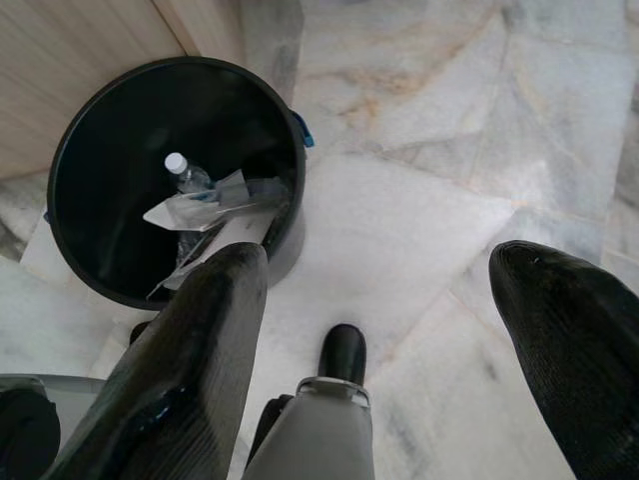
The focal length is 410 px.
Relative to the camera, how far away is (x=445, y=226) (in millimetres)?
696

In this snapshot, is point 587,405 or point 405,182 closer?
point 587,405

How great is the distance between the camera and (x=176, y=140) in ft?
1.989

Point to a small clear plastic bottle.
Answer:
(187,176)

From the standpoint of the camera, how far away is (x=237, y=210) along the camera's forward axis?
22.55 inches

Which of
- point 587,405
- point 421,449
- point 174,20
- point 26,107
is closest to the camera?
point 587,405

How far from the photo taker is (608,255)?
68.3 cm

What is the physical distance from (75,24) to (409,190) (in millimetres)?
522

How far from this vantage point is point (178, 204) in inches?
23.71

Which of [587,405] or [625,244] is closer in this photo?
[587,405]

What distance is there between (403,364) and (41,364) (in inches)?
24.84

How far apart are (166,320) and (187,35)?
1.631 feet

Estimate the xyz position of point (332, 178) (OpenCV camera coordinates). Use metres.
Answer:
(0.028, -0.097, 0.719)

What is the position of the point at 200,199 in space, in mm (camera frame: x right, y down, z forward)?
(-175, -51, 608)

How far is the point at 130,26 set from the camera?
0.443 meters

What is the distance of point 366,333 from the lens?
671 mm

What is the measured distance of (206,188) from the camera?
630mm

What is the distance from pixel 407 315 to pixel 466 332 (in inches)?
3.93
